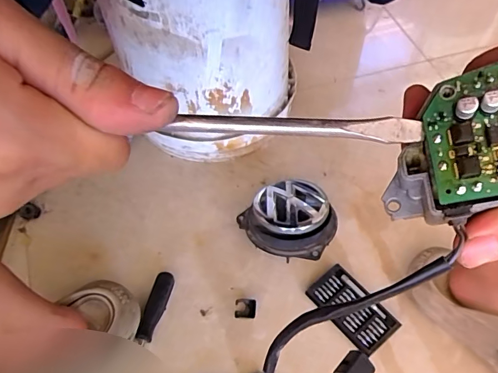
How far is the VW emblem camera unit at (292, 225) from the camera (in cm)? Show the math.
Edge pixels: (236, 220), (337, 220)
Physical size ~ 14.8 cm
Size in the image = 337 - 236 = 101 px
Focal length ~ 410 px
Depth = focal length * physical size / size in the image = 410 * 14.8 / 101 = 60.1 cm
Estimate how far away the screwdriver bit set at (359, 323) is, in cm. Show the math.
Edge pixels: (320, 276), (385, 341)
Physical size ~ 12.8 cm
Size in the image = sqrt((385 - 320)**2 + (341 - 276)**2) = 92 px
Depth = focal length * physical size / size in the image = 410 * 12.8 / 92 = 57.0 cm
